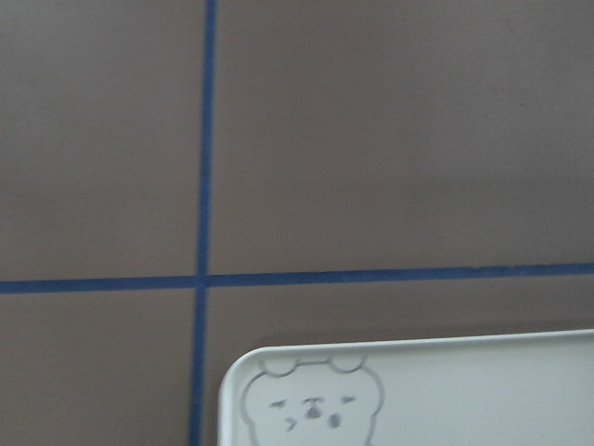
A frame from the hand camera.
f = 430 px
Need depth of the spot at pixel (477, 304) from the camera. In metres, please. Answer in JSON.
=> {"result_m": 0.372}
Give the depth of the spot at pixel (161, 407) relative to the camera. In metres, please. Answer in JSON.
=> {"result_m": 0.338}
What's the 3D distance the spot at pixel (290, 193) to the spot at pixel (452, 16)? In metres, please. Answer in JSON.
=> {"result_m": 0.235}
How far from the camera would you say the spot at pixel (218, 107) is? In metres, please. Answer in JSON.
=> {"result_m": 0.381}
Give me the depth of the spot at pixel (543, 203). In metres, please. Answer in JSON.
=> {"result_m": 0.391}
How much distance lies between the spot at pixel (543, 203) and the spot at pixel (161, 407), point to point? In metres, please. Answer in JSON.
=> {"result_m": 0.371}
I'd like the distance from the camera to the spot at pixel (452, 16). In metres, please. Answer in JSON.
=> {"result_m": 0.413}
